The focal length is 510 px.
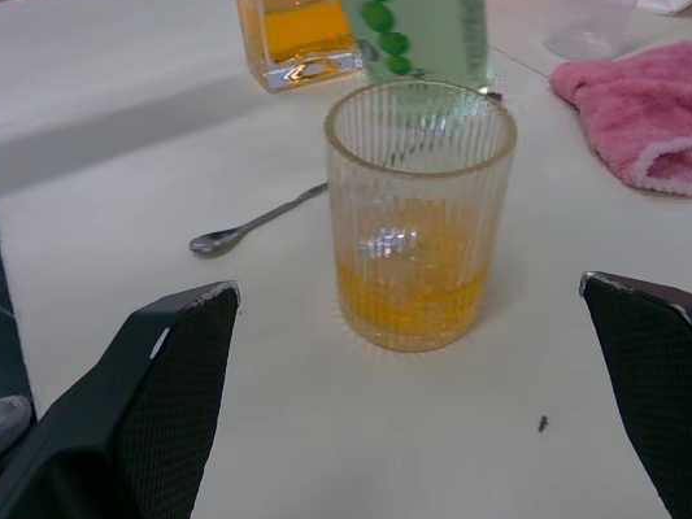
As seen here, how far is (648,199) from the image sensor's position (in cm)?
29.0

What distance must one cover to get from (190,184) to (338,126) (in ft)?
0.495

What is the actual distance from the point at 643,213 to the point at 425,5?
0.545ft

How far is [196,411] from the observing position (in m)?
0.079

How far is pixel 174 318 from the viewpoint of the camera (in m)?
0.074

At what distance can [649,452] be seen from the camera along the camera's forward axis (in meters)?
0.081

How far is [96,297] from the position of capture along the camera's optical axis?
248 mm

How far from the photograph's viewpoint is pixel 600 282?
0.095 meters

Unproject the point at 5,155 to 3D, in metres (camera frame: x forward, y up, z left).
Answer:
(0.338, 0.068, 0.222)

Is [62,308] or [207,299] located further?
[62,308]

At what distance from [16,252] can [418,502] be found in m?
0.236

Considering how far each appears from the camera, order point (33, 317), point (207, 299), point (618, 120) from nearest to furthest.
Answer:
point (207, 299) < point (33, 317) < point (618, 120)

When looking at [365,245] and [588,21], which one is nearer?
[365,245]

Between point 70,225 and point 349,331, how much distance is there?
17.1 cm

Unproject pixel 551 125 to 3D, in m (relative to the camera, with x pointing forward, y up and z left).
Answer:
(0.351, 0.094, -0.143)

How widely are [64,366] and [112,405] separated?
18.7 centimetres

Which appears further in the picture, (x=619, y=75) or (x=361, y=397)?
(x=619, y=75)

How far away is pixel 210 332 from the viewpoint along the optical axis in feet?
0.282

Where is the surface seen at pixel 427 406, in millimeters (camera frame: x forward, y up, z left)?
(205, -59, -33)

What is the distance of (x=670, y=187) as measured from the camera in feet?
0.944

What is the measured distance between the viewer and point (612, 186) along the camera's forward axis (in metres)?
0.299

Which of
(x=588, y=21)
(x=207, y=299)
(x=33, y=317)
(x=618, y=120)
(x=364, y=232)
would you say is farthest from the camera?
(x=588, y=21)

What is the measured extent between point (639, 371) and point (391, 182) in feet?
0.330
